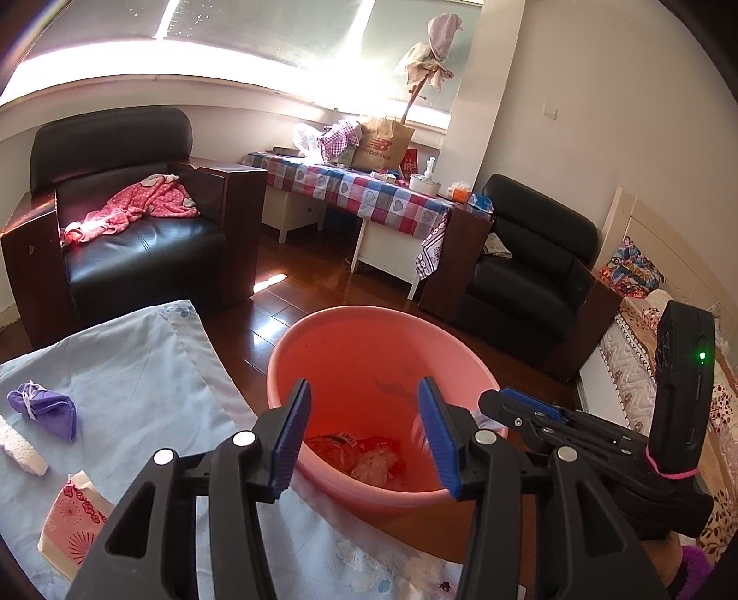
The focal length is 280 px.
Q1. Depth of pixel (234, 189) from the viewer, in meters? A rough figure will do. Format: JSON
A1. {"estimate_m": 0.78}

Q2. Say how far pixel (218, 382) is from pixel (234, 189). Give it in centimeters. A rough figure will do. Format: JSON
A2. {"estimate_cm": 78}

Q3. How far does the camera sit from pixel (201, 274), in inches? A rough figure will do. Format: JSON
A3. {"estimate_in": 32}

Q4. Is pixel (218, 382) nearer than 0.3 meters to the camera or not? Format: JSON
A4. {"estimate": true}

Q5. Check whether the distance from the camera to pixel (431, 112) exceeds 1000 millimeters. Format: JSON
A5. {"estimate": true}

